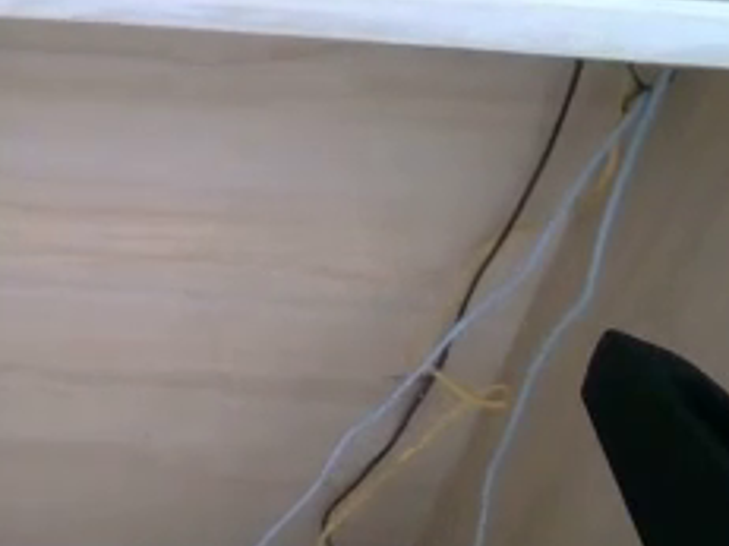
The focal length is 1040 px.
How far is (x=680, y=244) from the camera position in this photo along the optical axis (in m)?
0.87

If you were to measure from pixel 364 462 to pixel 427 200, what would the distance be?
0.34 meters

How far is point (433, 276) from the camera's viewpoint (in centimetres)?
103.3

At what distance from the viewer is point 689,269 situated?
33.78 inches

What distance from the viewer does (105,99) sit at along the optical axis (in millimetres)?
844

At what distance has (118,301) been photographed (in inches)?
38.44

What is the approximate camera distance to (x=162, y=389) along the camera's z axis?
1.06 metres

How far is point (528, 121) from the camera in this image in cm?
94.3

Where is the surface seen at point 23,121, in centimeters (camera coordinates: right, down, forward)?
(-27.0, -12.2, 83.8)

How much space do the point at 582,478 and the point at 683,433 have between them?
880 millimetres

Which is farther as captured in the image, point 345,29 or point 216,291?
point 216,291

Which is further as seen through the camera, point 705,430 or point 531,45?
point 531,45

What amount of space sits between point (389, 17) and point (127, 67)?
0.59 m

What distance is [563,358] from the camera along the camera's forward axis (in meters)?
1.01

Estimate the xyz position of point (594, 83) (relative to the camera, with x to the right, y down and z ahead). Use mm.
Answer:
(174, -144, 926)

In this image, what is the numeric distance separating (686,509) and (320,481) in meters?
1.10

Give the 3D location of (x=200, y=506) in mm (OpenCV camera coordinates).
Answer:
(-181, 267, 1183)

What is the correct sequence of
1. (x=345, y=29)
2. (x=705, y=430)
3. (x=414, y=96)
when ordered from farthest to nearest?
(x=414, y=96)
(x=345, y=29)
(x=705, y=430)

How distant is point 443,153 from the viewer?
948 mm

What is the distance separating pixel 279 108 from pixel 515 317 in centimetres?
33.5

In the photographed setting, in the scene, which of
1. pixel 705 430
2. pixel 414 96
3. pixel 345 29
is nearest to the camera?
pixel 705 430

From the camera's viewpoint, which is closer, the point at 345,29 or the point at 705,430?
the point at 705,430

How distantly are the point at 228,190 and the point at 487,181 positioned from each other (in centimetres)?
22.1
